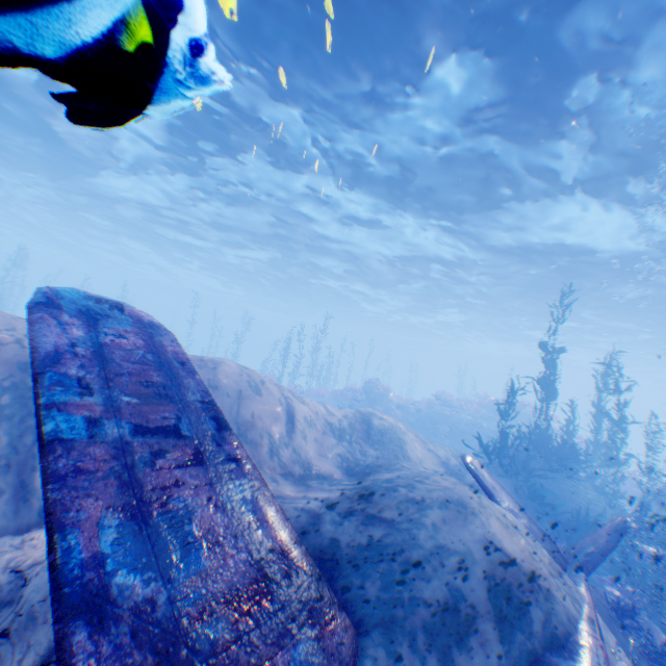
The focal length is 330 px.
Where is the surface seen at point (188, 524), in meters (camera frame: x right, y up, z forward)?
(-1.37, -1.82, 3.15)

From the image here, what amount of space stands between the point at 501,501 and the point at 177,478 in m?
6.31

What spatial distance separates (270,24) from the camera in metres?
9.40

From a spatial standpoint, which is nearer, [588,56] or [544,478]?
[588,56]

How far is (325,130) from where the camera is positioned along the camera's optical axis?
13.1 m

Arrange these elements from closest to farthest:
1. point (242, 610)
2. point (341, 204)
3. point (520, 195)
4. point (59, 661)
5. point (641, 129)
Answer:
1. point (59, 661)
2. point (242, 610)
3. point (641, 129)
4. point (520, 195)
5. point (341, 204)

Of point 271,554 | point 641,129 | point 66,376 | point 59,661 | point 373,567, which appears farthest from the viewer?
point 641,129

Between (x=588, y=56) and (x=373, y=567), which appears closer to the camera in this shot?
(x=373, y=567)

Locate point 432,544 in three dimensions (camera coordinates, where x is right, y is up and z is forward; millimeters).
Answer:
(1356, -2889, 4543)

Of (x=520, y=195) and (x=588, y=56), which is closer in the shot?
(x=588, y=56)

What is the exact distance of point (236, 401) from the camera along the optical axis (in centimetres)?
719

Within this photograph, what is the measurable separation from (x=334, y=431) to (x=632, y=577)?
28.9 ft

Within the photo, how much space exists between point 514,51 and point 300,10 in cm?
573

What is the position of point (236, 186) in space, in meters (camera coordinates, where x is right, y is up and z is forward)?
(-5.59, 8.49, 19.34)

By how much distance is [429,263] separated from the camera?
24484 millimetres

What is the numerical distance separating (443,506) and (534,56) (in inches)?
436

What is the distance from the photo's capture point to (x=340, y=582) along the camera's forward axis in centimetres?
415

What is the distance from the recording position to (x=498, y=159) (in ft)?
41.3

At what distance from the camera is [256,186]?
61.8ft

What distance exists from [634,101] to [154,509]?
14264 mm

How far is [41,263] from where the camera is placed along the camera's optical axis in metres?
78.6

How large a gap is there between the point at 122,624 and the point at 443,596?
346 cm

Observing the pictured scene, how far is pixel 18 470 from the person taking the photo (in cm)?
439
